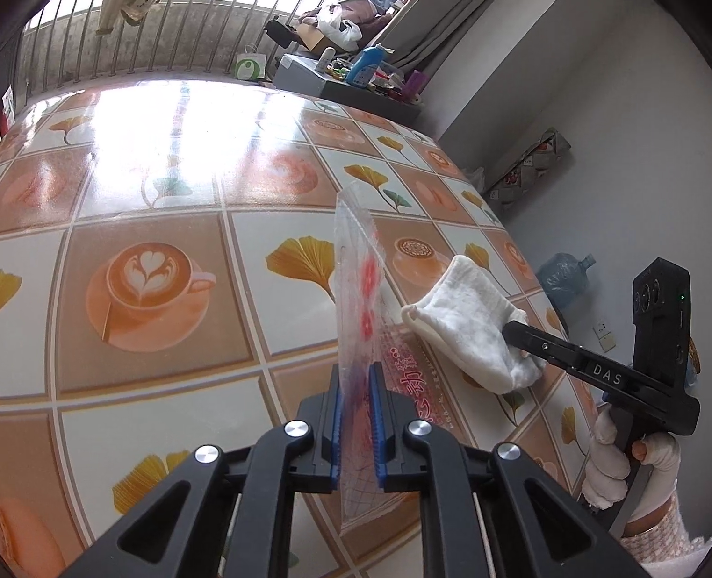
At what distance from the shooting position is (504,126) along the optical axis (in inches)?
47.83

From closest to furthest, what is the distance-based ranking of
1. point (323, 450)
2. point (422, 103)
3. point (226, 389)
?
point (323, 450) → point (226, 389) → point (422, 103)

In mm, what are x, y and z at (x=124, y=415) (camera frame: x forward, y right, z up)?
(75, -89, -47)

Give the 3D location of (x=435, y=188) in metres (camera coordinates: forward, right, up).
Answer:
(0.333, 0.099, 0.126)

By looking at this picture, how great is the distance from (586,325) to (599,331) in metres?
0.088

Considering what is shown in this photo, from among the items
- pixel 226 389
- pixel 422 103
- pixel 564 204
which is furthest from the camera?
pixel 564 204

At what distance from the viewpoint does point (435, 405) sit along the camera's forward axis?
0.149 meters

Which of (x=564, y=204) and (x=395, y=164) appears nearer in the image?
(x=395, y=164)

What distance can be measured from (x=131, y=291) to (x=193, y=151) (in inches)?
5.14

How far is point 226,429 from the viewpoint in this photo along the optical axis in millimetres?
95

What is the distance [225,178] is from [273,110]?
0.155m

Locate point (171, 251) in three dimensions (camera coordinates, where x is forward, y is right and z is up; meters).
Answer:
(0.126, -0.095, 0.021)

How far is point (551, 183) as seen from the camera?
126.0 centimetres

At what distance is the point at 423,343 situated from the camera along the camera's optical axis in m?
0.172

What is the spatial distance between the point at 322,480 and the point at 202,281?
0.107 m

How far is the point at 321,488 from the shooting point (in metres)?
0.060

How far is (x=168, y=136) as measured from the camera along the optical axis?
173mm

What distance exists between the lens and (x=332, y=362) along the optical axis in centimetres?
13.6

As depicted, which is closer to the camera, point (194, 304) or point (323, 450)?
point (323, 450)

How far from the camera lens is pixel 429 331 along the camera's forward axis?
0.161m

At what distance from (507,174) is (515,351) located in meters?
1.518

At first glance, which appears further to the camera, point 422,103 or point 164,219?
point 422,103

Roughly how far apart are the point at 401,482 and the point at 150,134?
0.899ft
